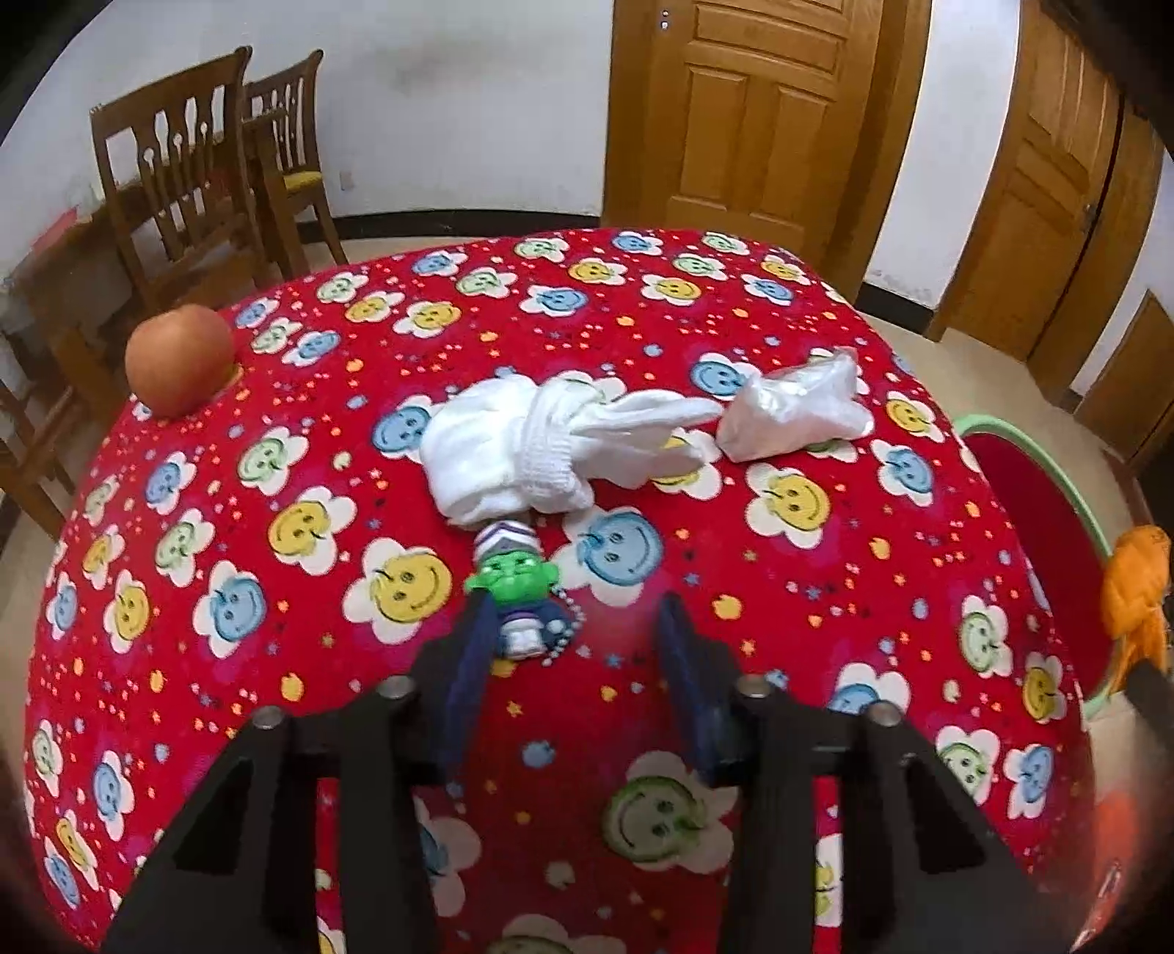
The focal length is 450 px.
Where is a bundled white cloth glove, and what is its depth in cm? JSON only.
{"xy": [511, 445], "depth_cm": 12.7}
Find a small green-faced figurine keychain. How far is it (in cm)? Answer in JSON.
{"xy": [515, 574], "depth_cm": 12.3}
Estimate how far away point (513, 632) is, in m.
0.121
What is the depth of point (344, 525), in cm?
15.0
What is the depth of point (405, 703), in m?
0.071
